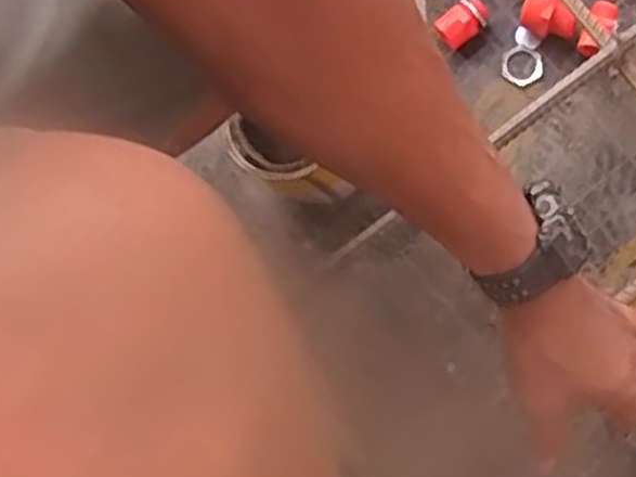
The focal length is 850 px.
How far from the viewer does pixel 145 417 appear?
0.603ft

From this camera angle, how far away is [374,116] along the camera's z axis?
37.7cm

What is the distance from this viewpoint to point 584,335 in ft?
1.58

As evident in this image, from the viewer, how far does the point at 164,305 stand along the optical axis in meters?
0.20

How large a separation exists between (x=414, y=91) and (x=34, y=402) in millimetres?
235

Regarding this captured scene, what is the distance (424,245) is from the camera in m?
0.65

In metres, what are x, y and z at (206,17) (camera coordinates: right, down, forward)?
(-0.039, -0.085, 0.345)

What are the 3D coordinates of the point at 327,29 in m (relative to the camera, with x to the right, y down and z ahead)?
(0.005, -0.084, 0.350)

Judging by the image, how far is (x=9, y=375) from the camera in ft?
0.59

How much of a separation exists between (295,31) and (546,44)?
1.230 ft

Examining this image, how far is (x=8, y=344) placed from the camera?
183mm

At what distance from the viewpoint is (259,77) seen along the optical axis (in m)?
0.36

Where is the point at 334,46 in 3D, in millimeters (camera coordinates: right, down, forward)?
(8, -79, 355)

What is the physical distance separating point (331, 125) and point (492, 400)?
331 millimetres

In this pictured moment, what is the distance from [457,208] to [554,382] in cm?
13.6

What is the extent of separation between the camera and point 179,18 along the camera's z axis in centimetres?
35.0

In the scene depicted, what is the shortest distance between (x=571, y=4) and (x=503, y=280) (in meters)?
0.27
